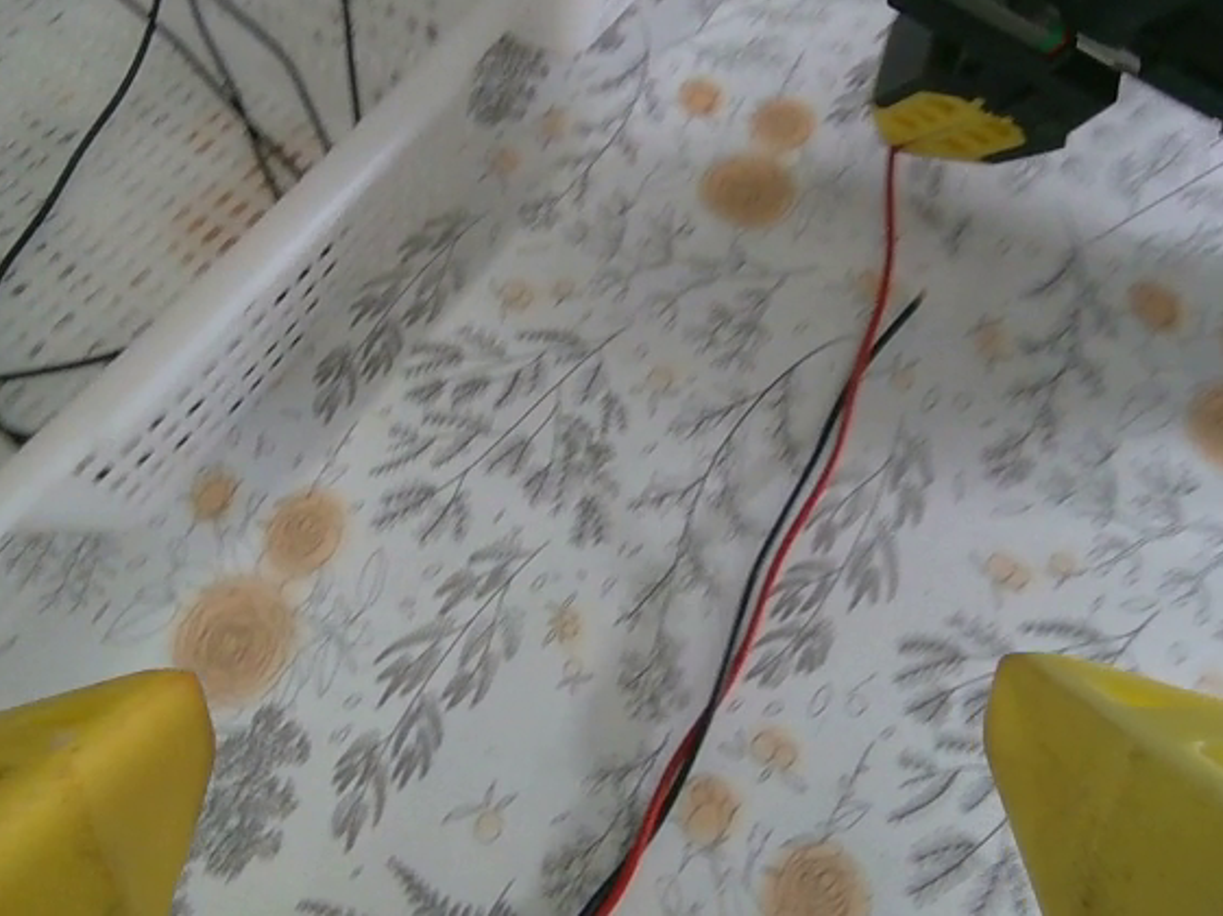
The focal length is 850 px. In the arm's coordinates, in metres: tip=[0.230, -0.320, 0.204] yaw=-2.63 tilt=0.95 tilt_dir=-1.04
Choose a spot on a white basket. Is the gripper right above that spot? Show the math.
White basket: at (164, 251)
Going straight down, the gripper lands at: (616, 802)
Gap right in the image ≈ -0.179 m
Gap up in the image ≈ 0.205 m
Image right, in the arm's axes = (cos(yaw), sin(yaw)) = (cos(-2.63), sin(-2.63)) = (-0.872, -0.490)
Image up, in the arm's axes = (-sin(yaw), cos(yaw)) = (0.490, -0.872)
Move = gap right × image right + gap up × image up = -0.179 × (-0.872, -0.490) + 0.205 × (0.490, -0.872) = (0.257, -0.091) m
Target = tip + move = (0.230, -0.320) + (0.257, -0.091) = (0.487, -0.411) m
Distance to move = √(0.257² + (-0.091)²) = 0.273 m
Lined up (within 0.02 m)? 0.273 ≥ 0.02, so no
